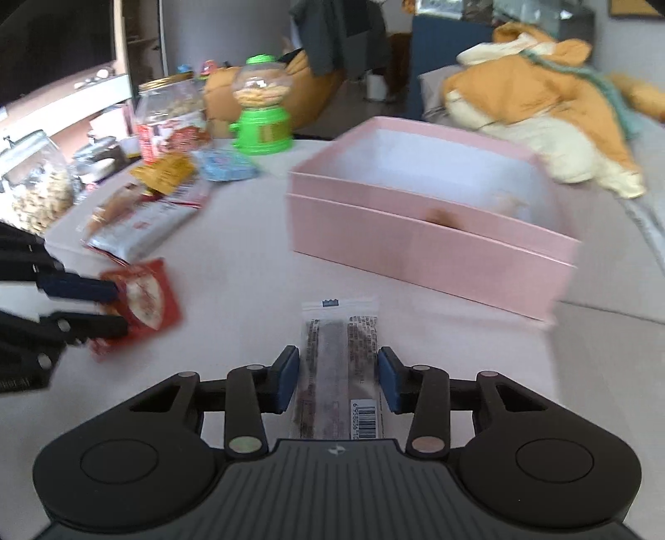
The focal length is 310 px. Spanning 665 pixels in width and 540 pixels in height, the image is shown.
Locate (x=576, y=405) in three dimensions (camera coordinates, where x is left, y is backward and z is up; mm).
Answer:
(-220, -205, -115)

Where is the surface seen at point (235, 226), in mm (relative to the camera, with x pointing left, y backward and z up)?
(93, -270, 49)

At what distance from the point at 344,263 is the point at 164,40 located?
282.3 cm

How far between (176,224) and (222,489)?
0.909 feet

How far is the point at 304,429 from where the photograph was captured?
11.8cm

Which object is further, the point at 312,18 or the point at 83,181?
the point at 312,18

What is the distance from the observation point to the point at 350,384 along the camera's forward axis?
12.7 centimetres

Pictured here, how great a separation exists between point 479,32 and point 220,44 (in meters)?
2.955

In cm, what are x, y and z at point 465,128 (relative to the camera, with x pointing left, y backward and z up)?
(-42.5, -88.0, 50.8)

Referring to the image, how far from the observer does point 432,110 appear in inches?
42.75

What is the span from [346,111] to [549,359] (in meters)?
3.084

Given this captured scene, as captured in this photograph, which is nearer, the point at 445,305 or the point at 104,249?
the point at 445,305

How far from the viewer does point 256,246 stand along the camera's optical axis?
0.246m

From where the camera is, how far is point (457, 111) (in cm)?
85.3

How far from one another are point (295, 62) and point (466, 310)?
5.002 feet

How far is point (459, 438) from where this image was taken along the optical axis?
125 mm

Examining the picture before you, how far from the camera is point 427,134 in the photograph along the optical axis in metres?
0.316

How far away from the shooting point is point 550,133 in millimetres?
556

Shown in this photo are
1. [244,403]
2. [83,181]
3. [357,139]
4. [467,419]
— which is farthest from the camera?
[83,181]

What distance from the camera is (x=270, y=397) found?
0.086m

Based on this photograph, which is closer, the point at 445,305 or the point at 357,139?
the point at 445,305

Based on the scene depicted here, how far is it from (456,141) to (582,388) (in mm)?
295

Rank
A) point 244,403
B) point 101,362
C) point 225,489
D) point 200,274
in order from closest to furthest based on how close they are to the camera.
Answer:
point 225,489, point 244,403, point 101,362, point 200,274
